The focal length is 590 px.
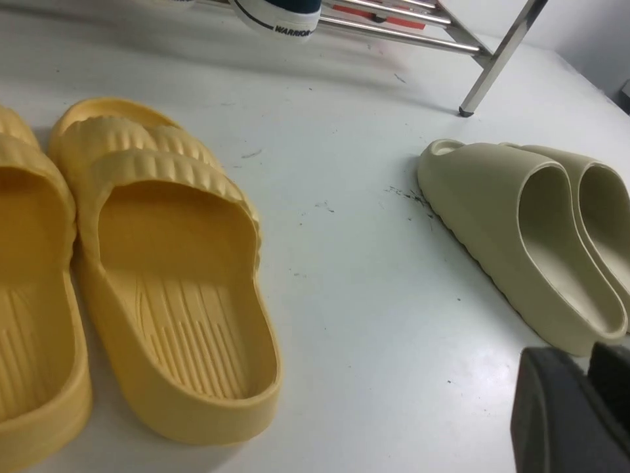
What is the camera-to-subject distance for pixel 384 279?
43.2cm

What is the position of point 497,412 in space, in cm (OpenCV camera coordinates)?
(11.8, 11.4, 37.8)

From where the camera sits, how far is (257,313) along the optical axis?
331 mm

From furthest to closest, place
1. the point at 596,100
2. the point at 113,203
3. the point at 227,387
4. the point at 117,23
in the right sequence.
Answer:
1. the point at 596,100
2. the point at 117,23
3. the point at 113,203
4. the point at 227,387

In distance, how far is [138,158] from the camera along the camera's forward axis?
0.315m

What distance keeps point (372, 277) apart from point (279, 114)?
0.195 metres

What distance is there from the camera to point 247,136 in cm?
49.6

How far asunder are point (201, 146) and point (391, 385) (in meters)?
0.188

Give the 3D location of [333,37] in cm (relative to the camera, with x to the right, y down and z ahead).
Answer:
(2.2, -24.3, 73.0)

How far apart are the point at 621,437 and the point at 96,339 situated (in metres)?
0.266

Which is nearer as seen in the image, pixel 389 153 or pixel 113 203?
pixel 113 203

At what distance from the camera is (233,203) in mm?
345

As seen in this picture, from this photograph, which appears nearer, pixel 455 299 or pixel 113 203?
pixel 113 203

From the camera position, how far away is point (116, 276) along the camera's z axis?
12.45 inches

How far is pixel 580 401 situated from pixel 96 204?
0.855 feet

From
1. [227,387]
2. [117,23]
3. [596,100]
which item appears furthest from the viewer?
[596,100]

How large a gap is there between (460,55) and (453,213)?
462 millimetres

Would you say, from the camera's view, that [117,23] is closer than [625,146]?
Yes

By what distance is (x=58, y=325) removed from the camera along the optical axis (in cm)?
28.3

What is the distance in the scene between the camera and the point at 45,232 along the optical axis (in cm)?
31.9

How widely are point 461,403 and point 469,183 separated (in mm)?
207

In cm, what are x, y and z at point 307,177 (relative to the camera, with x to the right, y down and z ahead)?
(-0.6, -4.9, 48.8)

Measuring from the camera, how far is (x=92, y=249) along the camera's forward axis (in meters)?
0.307
